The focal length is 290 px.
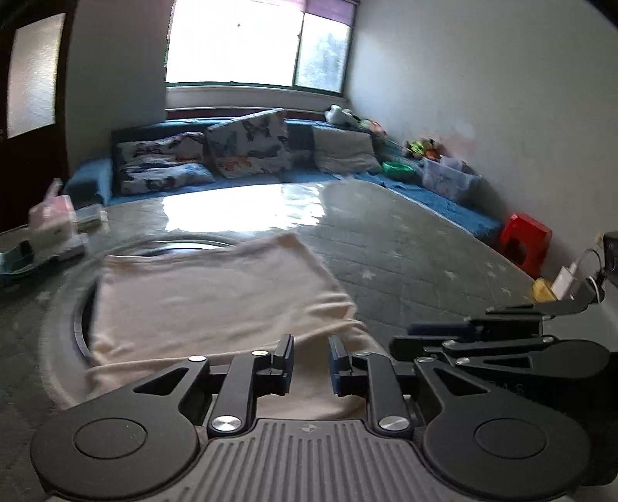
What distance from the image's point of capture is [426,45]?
6.142 feet

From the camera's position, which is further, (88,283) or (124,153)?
(124,153)

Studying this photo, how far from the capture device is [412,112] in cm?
231.0

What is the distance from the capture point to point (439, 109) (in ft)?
6.735

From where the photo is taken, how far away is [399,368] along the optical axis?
9.7cm

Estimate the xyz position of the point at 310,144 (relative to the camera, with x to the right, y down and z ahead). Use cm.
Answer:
(-0.5, -107.2, 224.9)

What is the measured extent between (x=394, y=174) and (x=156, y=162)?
1.805 m

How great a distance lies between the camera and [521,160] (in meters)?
1.556

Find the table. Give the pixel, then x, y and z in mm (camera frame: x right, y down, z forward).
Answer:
(77, 309), at (-275, 44, 251)

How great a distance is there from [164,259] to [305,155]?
7.029 feet

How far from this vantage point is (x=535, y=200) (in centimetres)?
154.0

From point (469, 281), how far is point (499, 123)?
2045mm

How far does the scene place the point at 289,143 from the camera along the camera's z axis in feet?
7.050

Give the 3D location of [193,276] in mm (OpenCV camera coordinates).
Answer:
(-145, 6, 334)

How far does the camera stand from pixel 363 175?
216.2 cm

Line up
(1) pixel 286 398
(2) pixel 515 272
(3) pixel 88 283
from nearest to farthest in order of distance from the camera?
(1) pixel 286 398 < (3) pixel 88 283 < (2) pixel 515 272

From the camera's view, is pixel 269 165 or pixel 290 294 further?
pixel 269 165

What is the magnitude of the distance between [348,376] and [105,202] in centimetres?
145.4
